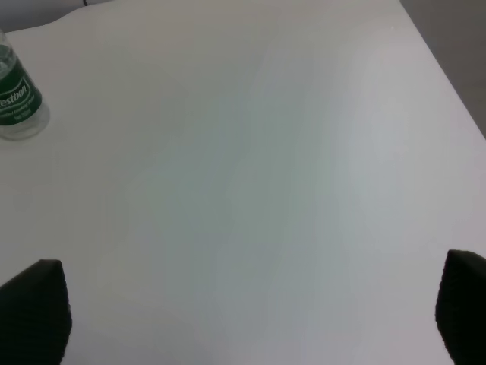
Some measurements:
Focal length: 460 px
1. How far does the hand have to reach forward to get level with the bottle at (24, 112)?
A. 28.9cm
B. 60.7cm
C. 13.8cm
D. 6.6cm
A.
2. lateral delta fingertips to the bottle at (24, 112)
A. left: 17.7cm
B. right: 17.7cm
A.
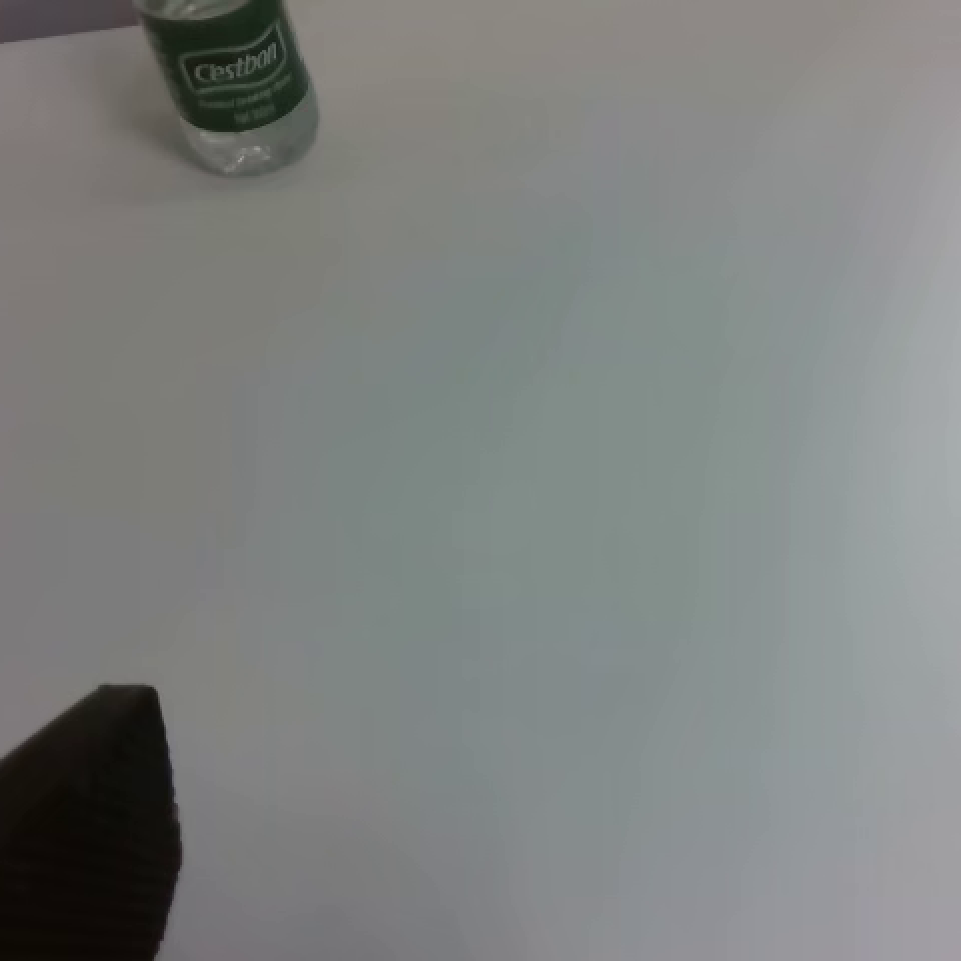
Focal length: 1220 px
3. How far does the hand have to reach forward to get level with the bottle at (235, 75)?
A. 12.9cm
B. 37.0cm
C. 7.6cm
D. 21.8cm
B.
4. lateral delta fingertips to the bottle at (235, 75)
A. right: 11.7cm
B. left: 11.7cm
B.
